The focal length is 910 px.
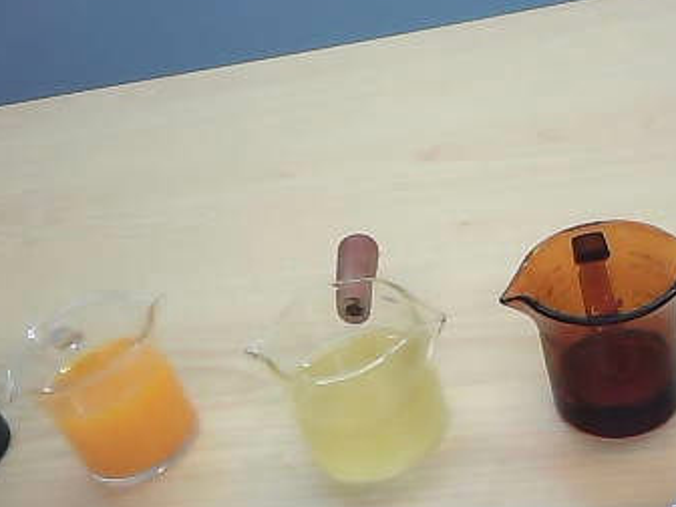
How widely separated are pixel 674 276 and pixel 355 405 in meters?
0.12

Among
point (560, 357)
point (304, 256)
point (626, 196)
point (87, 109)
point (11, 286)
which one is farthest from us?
point (87, 109)

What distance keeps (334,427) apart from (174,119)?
0.41 m

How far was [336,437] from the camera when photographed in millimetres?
339

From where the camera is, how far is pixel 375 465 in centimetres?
34.4

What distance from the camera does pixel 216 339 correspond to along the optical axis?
0.46 metres

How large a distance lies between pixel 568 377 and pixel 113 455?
0.19 m

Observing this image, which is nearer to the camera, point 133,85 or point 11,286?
point 11,286

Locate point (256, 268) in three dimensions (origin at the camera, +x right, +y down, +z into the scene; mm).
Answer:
(-43, 8, 496)

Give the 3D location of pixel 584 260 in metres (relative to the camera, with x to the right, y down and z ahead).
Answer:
(0.093, 0.002, 0.338)

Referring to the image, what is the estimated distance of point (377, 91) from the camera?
0.64m

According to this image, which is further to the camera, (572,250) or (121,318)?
(121,318)

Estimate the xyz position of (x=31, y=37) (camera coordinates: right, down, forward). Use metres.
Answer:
(-0.246, -0.174, 0.780)

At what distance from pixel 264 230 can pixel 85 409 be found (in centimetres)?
18.6

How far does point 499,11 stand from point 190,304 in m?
0.35

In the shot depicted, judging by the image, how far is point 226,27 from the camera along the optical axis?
73.8 centimetres

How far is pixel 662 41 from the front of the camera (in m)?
0.58

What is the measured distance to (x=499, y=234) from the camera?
457mm

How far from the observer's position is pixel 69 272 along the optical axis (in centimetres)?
55.1

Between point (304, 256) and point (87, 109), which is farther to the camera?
point (87, 109)

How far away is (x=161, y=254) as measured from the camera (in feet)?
1.76

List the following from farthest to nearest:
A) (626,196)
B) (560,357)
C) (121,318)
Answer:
(626,196) → (121,318) → (560,357)

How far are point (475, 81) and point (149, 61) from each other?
296 millimetres
